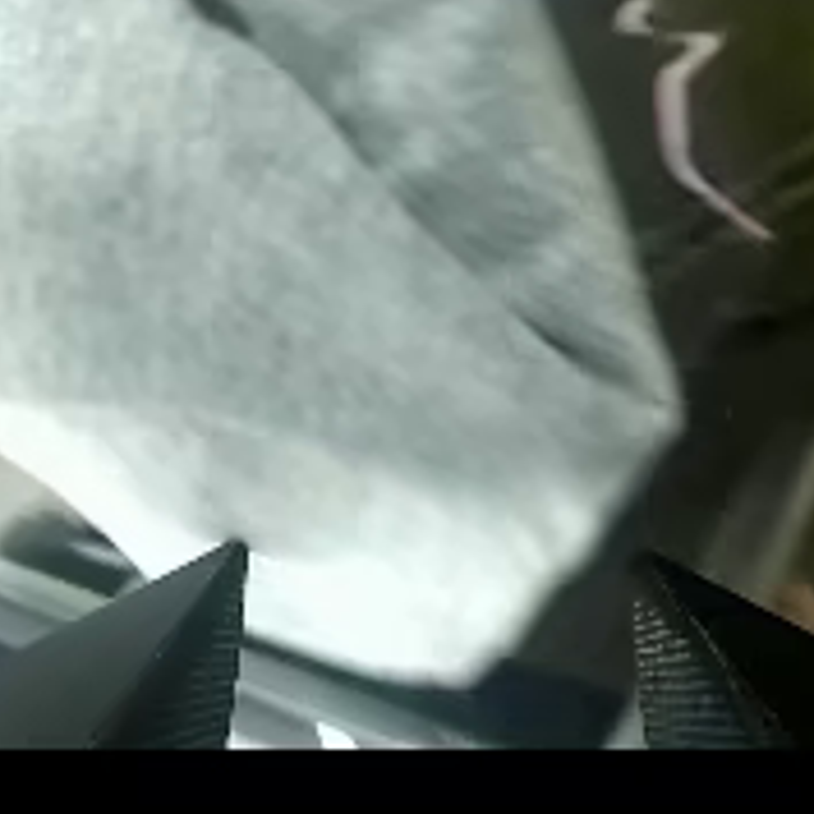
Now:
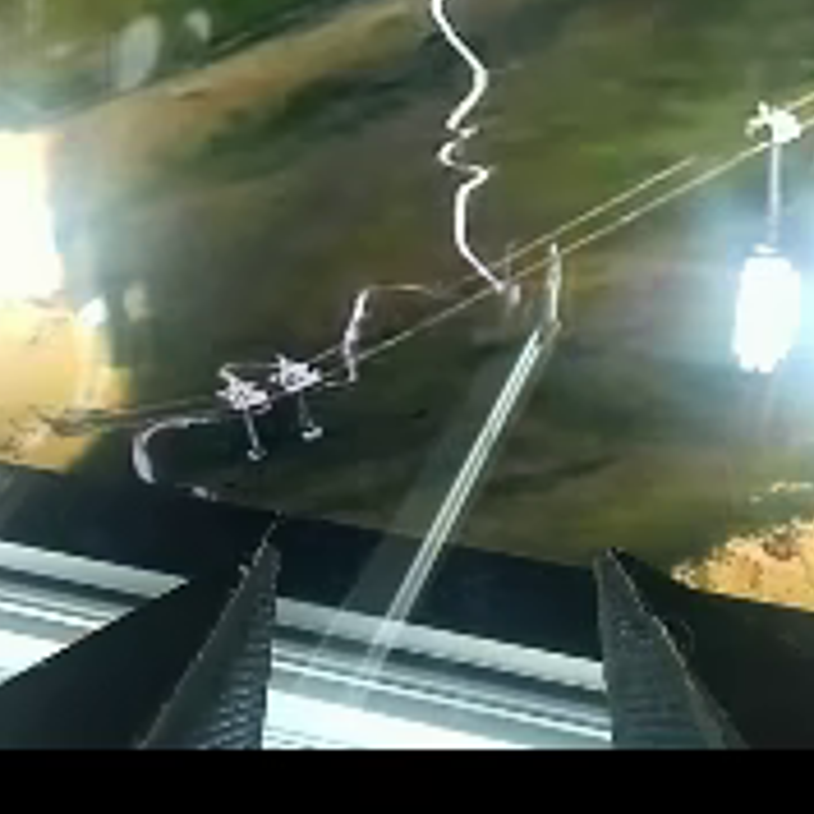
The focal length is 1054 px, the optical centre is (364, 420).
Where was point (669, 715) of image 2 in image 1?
on the gripper
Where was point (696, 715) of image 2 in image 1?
on the gripper
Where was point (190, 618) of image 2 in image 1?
on the gripper
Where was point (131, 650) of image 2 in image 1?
on the gripper
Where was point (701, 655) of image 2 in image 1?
on the gripper
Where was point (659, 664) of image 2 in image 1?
on the gripper
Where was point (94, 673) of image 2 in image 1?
on the gripper
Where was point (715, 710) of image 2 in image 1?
on the gripper
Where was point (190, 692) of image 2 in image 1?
on the gripper
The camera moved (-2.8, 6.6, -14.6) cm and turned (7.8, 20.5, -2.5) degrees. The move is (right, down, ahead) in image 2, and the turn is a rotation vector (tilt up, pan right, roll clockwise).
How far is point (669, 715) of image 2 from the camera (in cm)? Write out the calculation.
Same point in image 1: it moves with the camera, so can't triangulate
Depth: about 13.8 cm
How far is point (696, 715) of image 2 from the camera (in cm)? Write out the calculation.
Same point in image 1: it moves with the camera, so can't triangulate
Depth: about 12.8 cm
